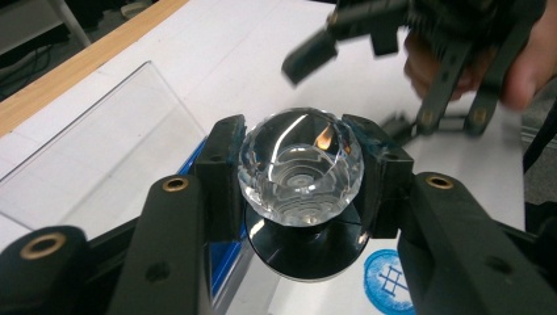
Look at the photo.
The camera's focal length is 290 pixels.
1. Can you estimate how wide the faceted crystal knob actually is?
4.0 centimeters
